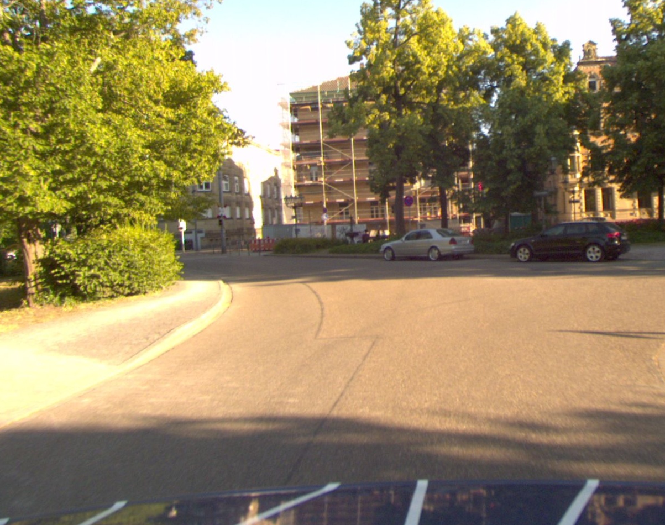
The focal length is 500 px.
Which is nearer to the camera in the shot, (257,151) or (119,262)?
(119,262)

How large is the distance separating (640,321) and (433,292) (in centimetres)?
520

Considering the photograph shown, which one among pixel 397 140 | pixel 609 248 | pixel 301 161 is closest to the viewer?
pixel 609 248

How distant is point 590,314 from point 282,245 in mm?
28674

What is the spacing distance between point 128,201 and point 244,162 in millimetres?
64158

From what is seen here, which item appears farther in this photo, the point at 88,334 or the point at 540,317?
the point at 88,334

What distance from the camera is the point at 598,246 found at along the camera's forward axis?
15030mm

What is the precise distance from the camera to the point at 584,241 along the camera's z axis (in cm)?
1545

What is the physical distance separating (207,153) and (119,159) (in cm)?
265

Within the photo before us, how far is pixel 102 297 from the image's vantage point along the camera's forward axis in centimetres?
1239

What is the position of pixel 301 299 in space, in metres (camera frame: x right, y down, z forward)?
(-0.62, 0.87, 12.58)

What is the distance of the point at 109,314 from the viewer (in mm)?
11824

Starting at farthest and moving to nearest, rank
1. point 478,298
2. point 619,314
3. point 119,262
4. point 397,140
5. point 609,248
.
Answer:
point 397,140 > point 609,248 > point 119,262 > point 478,298 > point 619,314

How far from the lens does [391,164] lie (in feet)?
102

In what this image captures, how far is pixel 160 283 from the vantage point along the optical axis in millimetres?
13916

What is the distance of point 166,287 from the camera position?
48.6ft

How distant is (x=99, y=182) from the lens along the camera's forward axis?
11195 mm

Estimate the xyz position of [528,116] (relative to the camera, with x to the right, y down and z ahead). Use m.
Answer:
(9.33, -6.91, 22.20)

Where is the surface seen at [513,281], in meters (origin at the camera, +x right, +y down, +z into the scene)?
(4.89, 0.51, 12.88)

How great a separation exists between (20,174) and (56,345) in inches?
109

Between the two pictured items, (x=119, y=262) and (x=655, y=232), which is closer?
(x=119, y=262)

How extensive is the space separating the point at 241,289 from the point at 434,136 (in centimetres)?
1720

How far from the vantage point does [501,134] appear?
2142 centimetres
